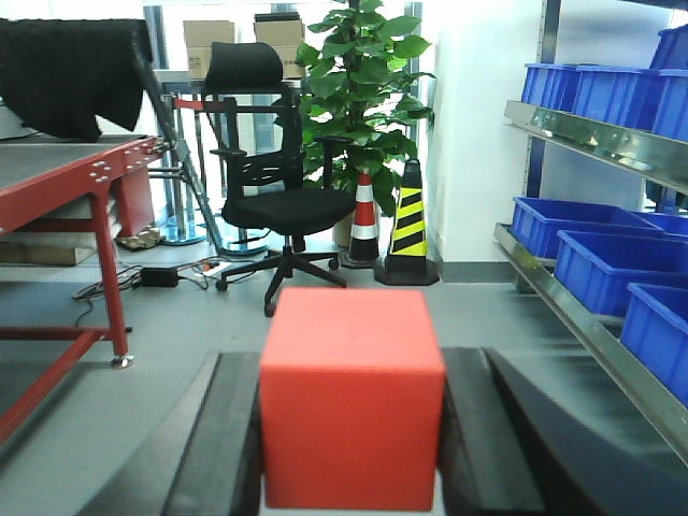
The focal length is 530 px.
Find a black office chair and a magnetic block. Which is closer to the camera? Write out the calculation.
Black office chair: pixel (282, 204), depth ≈ 235.2 cm
Magnetic block: pixel (352, 397), depth ≈ 8.8 cm
Compare the depths: 8.8 < 235.2
Closer: magnetic block
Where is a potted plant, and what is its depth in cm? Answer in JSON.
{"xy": [354, 86], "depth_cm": 275.2}
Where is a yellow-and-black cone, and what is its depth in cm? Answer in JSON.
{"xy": [407, 226], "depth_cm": 260.2}
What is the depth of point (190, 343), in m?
2.128
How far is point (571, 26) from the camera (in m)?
2.211
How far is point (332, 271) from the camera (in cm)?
282.3
